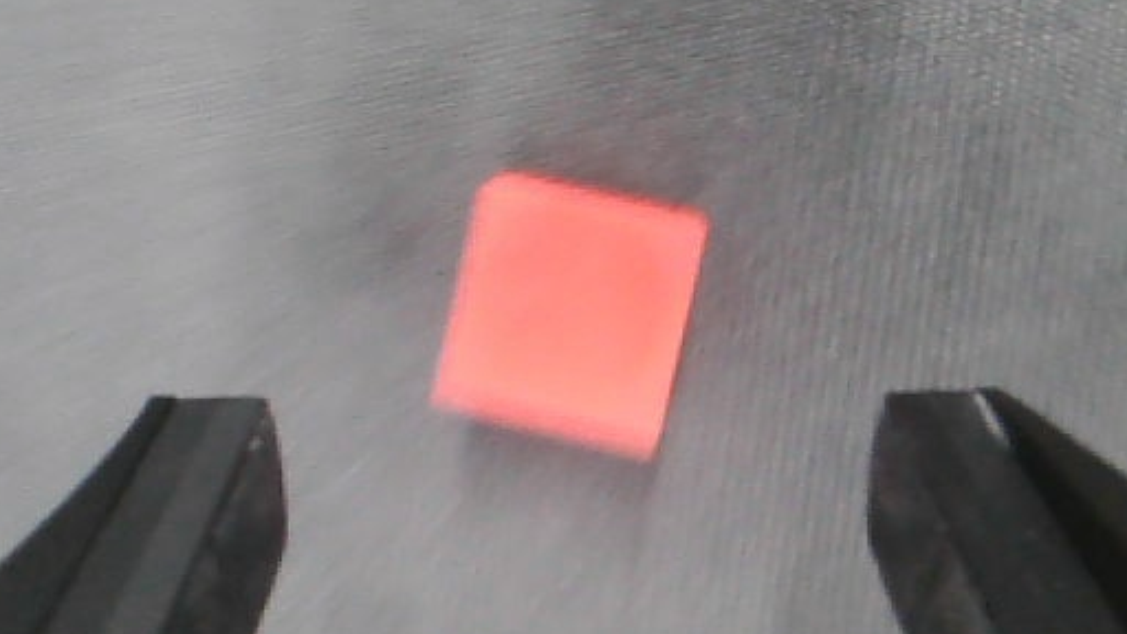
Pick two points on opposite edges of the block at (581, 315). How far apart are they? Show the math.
Real size: about 3.5 cm
Opposite edges: (456, 287), (684, 338)
Size in the image = sqrt((684 - 456)^2 + (338 - 287)^2) = 234 px
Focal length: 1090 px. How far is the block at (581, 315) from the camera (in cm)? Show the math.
Depth = focal length * real size / size in the image = 1090 * 3.5 / 234 = 16.3 cm
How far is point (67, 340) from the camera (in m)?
0.194
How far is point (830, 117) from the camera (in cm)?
18.4
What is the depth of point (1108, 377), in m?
0.182
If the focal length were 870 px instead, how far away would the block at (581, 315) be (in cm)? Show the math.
Depth = focal length * real size / size in the image = 870 * 3.5 / 234 = 13.0 cm
